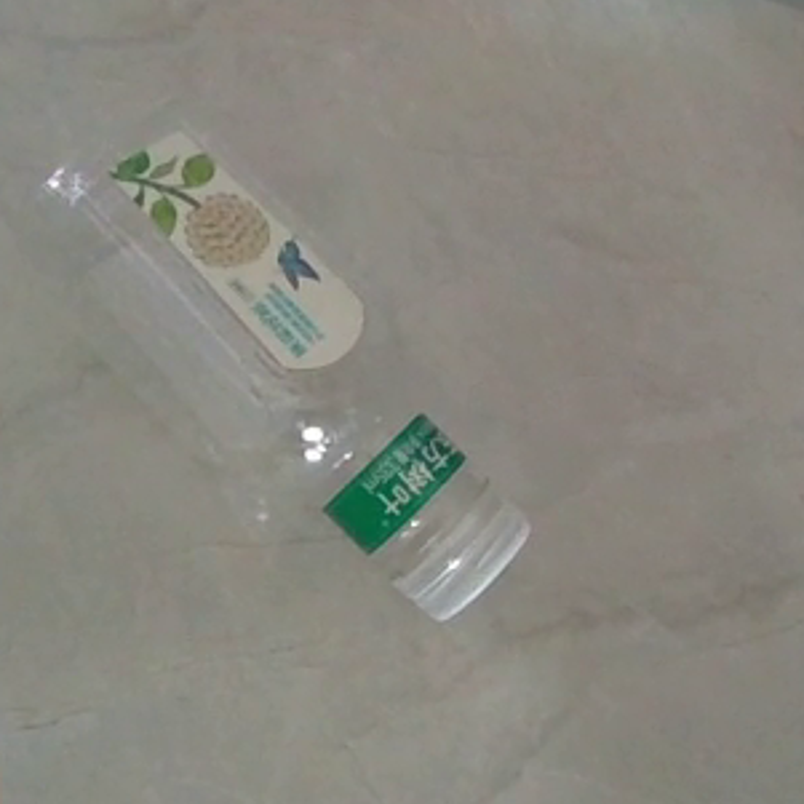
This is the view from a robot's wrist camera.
breadth of the bright green label: 2 centimetres.
the bottle located at x=215, y=308 ↔ the bright green label located at x=412, y=468 distance: 7 centimetres.
length estimate for the bright green label: 4 centimetres.
